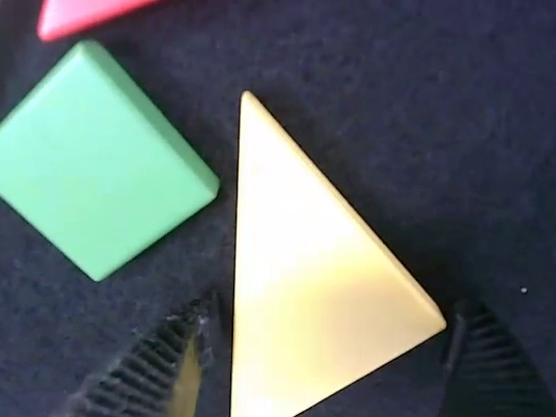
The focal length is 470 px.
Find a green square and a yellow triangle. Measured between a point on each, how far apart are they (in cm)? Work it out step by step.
Green square: at (87, 162), depth ≈ 9.1 cm
Yellow triangle: at (315, 301), depth ≈ 11.0 cm
Difference in the image plane ≈ 5.5 cm
Depth difference = 11.0 - 9.1 = 1.9 cm
Total distance = √(difference in the image plane² + depth difference²) = √(5.5² + 1.9²) = 5.8 cm
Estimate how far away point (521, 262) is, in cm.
10.6
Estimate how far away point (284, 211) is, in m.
0.099
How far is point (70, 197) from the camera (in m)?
0.095
